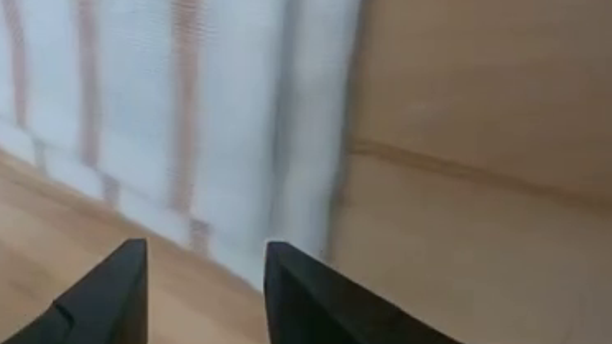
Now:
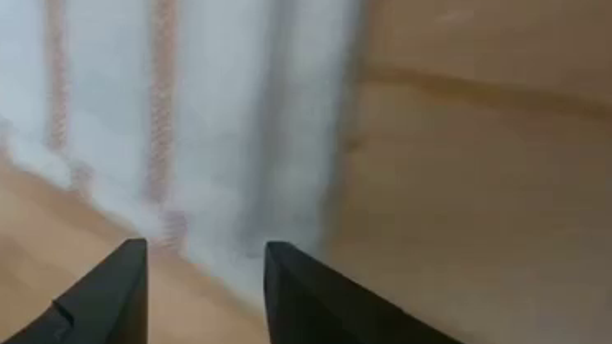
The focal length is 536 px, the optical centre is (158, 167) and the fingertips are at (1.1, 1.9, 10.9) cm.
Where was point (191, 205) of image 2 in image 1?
[209, 212]
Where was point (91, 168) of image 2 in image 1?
[119, 181]
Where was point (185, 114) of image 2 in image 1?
[204, 133]
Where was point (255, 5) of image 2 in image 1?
[264, 40]
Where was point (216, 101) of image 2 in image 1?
[231, 123]
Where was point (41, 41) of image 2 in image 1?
[77, 69]
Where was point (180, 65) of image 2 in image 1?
[200, 91]
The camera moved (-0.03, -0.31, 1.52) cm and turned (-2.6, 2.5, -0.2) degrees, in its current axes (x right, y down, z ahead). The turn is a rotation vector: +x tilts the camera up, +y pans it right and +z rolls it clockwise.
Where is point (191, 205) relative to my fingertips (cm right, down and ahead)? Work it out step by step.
In image 1: (209, 212)
Lens distortion: small
Corrected for the turn = (209, 212) rotated by (2.6, -2.5, 0.2) degrees = (185, 188)
Parallax in y = 188 - 205 = -17 px
Pixels from centre = 188 - 167 = 21 px
Depth = (focal length * move down - pixels from centre * move ahead) / parallax = (536 * (-0.31) - 21 * 1.52) / (-17) = (-166.16 - 31.92) / (-17) = -198.08 / (-17) = 11.7 cm
Right of the camera = (x - centre x) * depth / focal length = (191 - 158) * 11.7 / 536 = 0.7 cm
Down from the camera = (y - centre y) * depth / focal length = (205 - 167) * 11.7 / 536 = 0.8 cm
Offset = (right, down, depth) - fingertips = (0.7, 0.8, 11.7) - (1.1, 1.9, 10.9) = (-0.4, -1.1, 0.8) cm
Between the fingers? maybe
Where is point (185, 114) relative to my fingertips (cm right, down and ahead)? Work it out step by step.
In image 1: (204, 133)
Lens distortion: small
Corrected for the turn = (204, 133) rotated by (2.6, -2.5, 0.2) degrees = (181, 109)
Parallax in y = 109 - 114 = -5 px, too small to triangulate
Estimated depth ~ 11.4 cm
Right of the camera = (x - centre x) * depth / focal length = (185 - 158) * 11.4 / 536 = 0.6 cm
Down from the camera = (y - centre y) * depth / focal length = (114 - 167) * 11.4 / 536 = -1.1 cm
Offset = (right, down, depth) - fingertips = (0.6, -1.1, 11.4) - (1.1, 1.9, 10.9) = (-0.5, -3.0, 0.5) cm
Between the fingers? no
